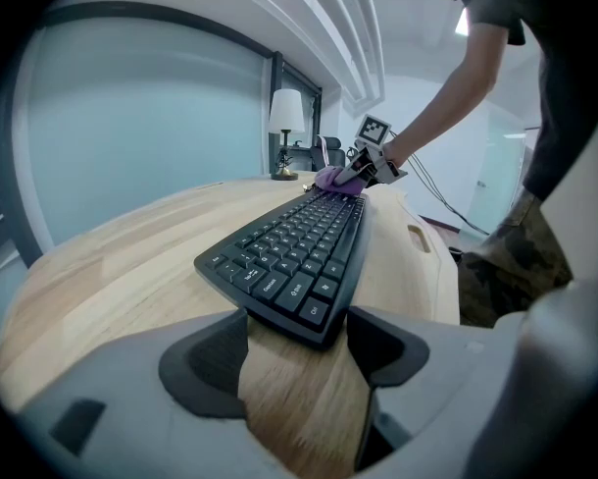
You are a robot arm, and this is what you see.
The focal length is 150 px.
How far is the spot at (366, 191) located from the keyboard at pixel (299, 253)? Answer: 53.0 cm
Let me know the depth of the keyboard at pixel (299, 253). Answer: 12.3 cm
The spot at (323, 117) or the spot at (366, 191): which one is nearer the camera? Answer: The spot at (366, 191)
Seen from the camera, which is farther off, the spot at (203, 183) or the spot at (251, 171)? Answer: The spot at (251, 171)
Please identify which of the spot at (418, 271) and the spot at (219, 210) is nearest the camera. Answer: The spot at (418, 271)
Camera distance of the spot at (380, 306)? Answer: 11.9 cm
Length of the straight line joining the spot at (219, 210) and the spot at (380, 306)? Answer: 32.5 cm
